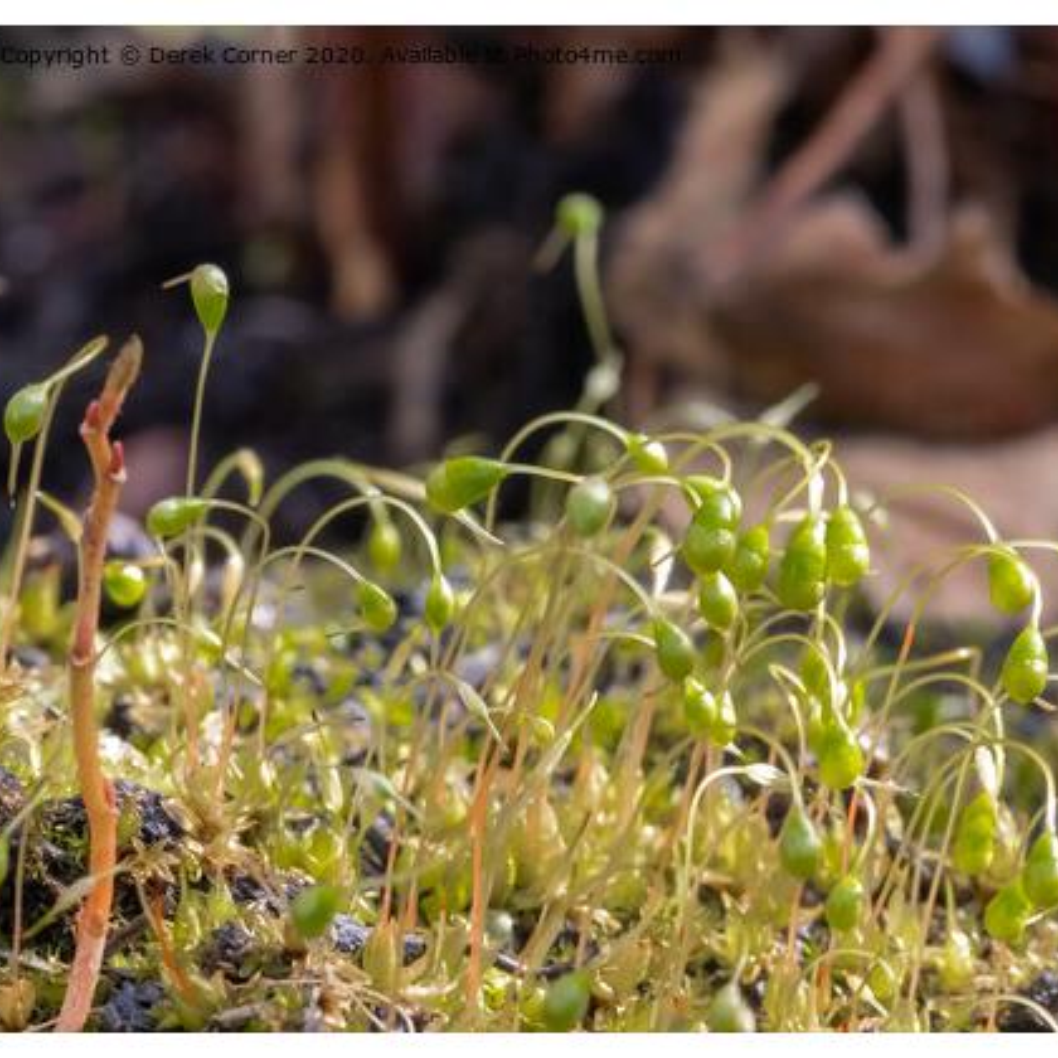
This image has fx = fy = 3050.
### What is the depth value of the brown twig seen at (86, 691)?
About 3.7 inches

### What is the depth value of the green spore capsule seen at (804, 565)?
About 3.8 inches

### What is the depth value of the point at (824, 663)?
About 4.0 inches

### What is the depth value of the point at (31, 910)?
About 4.1 inches

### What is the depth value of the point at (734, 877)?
About 4.4 inches

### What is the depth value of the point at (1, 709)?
About 4.3 inches

